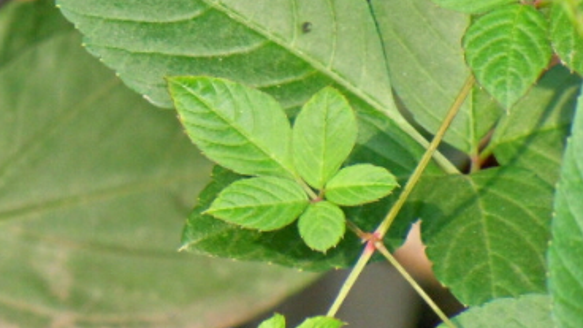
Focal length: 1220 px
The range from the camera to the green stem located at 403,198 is 24.6 cm.
